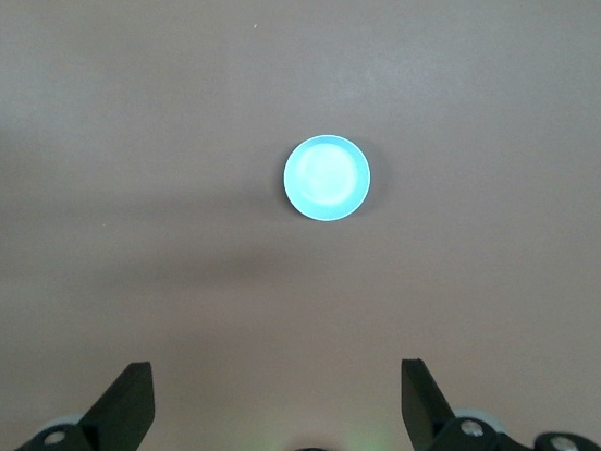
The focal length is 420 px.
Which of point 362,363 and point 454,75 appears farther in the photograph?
point 362,363

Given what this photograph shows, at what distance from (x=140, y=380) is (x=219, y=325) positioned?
0.553 metres

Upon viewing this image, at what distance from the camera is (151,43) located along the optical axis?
0.579 metres

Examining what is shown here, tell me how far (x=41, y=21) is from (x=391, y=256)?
0.602 metres

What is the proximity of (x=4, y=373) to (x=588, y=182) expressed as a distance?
3.183ft

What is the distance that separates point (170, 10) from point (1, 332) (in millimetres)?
573

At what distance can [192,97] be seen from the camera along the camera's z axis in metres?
0.596

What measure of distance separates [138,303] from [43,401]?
0.251 m

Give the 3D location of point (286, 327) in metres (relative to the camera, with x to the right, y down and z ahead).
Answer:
(-0.022, 0.162, 0.679)

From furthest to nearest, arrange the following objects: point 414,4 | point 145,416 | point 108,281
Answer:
point 108,281, point 414,4, point 145,416

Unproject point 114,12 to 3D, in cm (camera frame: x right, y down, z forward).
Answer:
(-25.6, -29.3, 57.1)

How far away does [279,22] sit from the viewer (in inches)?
22.42

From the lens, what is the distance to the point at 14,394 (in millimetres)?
713

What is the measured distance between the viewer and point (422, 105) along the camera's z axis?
591 millimetres

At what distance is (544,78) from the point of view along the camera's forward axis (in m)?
0.578

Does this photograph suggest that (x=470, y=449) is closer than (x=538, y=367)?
Yes

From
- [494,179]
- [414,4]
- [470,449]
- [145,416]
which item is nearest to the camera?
[470,449]

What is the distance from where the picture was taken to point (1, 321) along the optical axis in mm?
683

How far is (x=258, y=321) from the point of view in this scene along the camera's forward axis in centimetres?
67.7

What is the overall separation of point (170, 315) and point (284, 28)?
1.525ft

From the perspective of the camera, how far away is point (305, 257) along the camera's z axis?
65.0 centimetres

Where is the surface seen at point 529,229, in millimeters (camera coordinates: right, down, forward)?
(347, 6, 631)

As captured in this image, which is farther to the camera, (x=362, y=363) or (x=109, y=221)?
(x=362, y=363)
